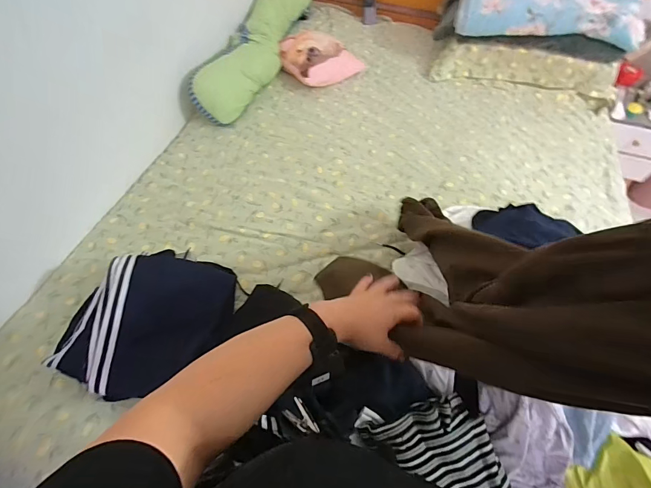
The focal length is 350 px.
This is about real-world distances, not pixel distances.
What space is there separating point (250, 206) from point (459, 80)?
961 mm

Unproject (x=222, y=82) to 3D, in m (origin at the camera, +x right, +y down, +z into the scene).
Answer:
(-0.341, -0.534, 1.129)

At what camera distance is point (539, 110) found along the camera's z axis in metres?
1.230

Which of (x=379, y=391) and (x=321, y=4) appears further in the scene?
(x=321, y=4)

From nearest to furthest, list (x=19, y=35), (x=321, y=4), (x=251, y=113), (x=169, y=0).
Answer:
(x=19, y=35), (x=169, y=0), (x=251, y=113), (x=321, y=4)

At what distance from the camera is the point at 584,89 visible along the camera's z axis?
1.233 m

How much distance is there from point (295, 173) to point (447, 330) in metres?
0.760

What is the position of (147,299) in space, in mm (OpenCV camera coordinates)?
(-363, 113, 723)

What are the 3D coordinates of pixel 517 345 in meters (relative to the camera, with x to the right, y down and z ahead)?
(0.182, 0.096, 0.340)

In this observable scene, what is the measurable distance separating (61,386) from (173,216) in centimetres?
45.6

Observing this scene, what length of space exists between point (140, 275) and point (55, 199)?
1.198ft

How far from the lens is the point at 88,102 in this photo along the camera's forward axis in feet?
2.749

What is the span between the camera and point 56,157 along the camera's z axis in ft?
2.658

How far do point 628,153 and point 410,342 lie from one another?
1.574 m

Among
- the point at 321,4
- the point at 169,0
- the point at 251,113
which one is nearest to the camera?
the point at 169,0

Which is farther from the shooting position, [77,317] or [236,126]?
[236,126]

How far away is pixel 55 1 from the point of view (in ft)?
2.263

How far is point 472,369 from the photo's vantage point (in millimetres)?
396

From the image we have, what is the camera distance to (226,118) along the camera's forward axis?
1.165 metres

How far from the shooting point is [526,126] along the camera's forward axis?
3.971 feet

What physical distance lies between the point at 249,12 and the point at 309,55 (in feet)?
1.093

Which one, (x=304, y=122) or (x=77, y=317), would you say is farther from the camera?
(x=304, y=122)

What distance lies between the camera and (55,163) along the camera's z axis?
32.02 inches
